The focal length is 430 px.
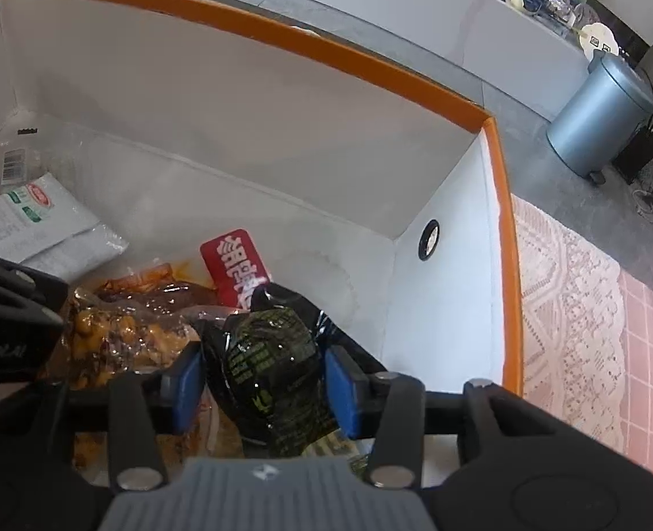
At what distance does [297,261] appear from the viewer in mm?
264

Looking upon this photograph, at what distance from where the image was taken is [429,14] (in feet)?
3.97

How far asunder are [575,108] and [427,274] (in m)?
1.35

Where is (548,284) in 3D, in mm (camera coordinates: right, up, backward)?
(195, -18, -339)

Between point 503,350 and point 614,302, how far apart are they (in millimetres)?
320

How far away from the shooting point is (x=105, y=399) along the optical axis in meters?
0.08

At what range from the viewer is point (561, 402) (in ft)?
0.93

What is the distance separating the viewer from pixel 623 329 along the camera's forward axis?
0.35m

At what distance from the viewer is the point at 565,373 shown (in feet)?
0.98

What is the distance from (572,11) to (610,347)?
4.604ft

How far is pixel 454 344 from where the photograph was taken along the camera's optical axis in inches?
7.07

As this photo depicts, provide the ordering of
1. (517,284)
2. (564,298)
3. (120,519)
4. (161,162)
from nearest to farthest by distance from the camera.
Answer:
(120,519)
(517,284)
(161,162)
(564,298)

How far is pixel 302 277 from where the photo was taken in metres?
0.26

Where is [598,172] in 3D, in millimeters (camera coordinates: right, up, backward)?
(994, 319, -1299)

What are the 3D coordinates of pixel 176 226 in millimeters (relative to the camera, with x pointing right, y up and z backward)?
(-90, 23, -247)

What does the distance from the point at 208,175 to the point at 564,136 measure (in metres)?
1.38

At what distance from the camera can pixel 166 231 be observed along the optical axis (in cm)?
24.3

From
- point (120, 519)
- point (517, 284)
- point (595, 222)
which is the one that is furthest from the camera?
point (595, 222)

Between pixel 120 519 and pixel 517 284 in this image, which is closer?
pixel 120 519

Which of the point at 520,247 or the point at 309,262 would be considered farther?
the point at 520,247

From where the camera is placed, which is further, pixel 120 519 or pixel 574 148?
pixel 574 148

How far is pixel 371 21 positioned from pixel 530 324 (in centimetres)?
131.1

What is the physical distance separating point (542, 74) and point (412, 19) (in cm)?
49.3
